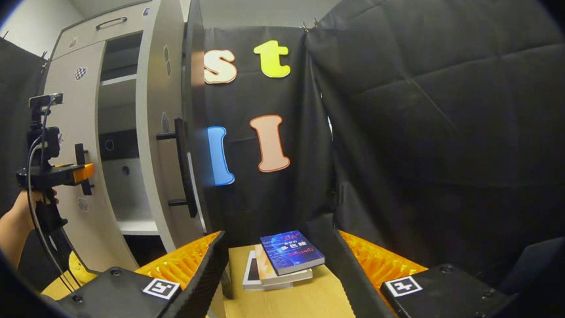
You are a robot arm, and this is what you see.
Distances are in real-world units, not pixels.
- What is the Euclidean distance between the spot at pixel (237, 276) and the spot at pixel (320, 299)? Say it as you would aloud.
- three hundred forty-nine millimetres
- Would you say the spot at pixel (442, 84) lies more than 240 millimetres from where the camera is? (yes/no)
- yes
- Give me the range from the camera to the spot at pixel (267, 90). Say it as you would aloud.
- one thousand eighty-one millimetres
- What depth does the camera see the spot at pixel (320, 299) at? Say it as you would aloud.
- five hundred six millimetres
